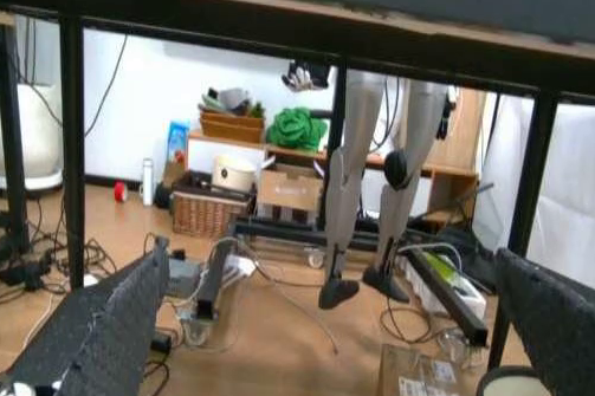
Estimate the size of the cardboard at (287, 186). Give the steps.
Real size ≈ 32.6 cm
Opposite edges: (260, 183), (319, 190)
Size in the image = √((319 - 260)² + (190 - 183)²) = 59 px
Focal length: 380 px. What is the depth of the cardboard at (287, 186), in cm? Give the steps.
Distance = focal length × real size / size in the image = 380 × 32.6 / 59 = 210.0 cm
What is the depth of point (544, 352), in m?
0.099
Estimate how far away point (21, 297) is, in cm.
141.5
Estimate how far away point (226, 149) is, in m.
2.294
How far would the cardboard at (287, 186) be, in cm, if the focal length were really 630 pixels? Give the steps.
Distance = focal length × real size / size in the image = 630 × 32.6 / 59 = 348.1 cm
